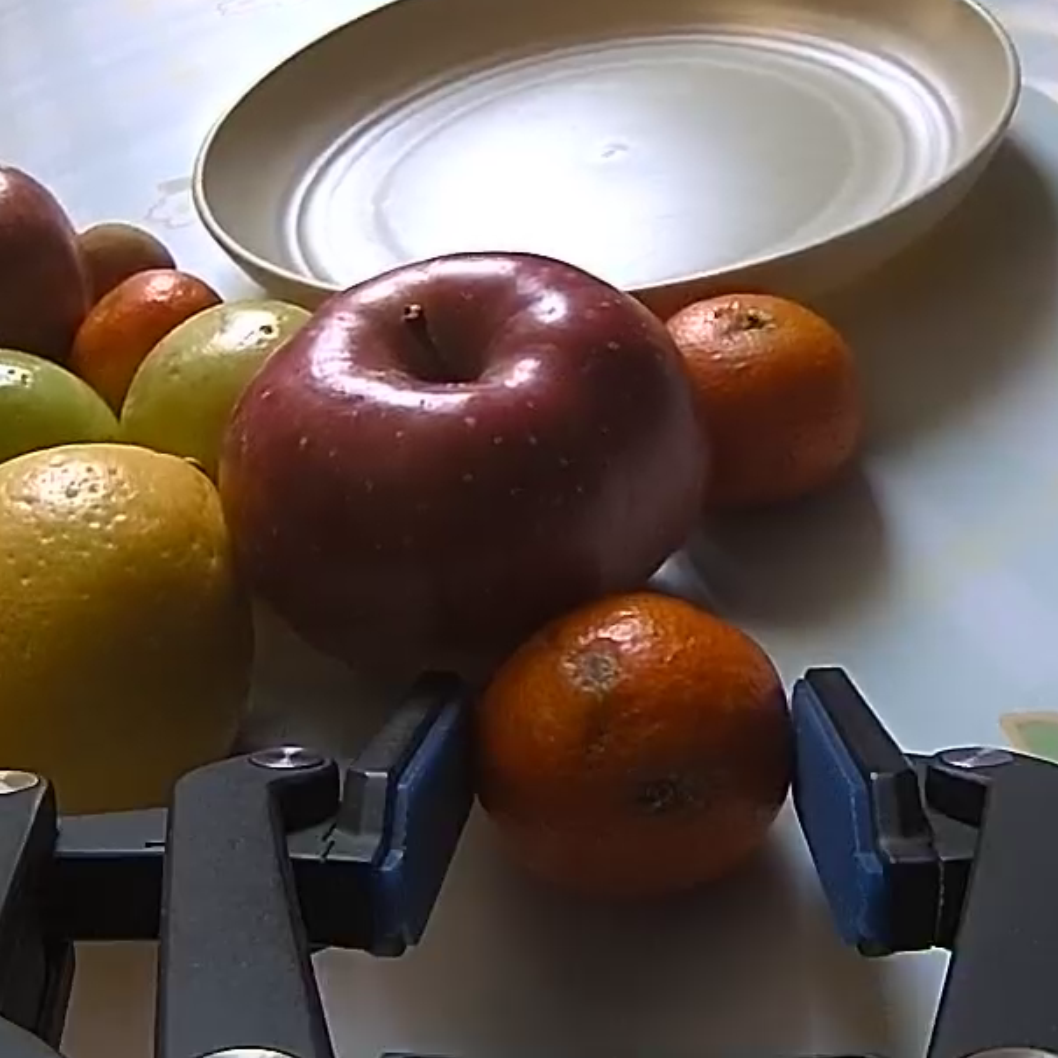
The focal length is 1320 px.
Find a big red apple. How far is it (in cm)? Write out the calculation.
Pixel: (475, 452)
Edge pixels: (246, 571), (670, 342)
Size in pixels = √((670 - 246)² + (571 - 342)²) = 482 px
Physical size ≈ 6.5 cm
Distance = focal length · physical size / size in pixels = 1320 · 6.5 / 482 = 17.8 cm
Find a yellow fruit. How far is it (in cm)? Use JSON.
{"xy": [65, 626], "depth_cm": 15.6}
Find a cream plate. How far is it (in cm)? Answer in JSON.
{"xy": [689, 119], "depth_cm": 33.3}
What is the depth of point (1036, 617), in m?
0.195
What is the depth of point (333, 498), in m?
0.162
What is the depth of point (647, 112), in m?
0.339
